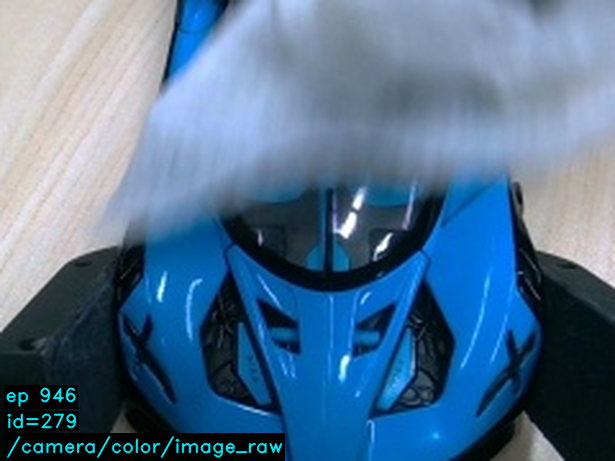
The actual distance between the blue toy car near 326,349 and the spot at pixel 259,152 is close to 0.027 meters.
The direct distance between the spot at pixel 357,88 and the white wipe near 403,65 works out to 0.010 meters.
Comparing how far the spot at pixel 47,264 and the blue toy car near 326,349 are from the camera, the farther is the spot at pixel 47,264.
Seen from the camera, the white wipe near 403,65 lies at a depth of 0.078 meters.
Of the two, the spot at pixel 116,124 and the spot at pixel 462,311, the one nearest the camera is the spot at pixel 462,311.
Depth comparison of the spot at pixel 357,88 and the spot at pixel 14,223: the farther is the spot at pixel 14,223.
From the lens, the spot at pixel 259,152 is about 0.070 meters away.
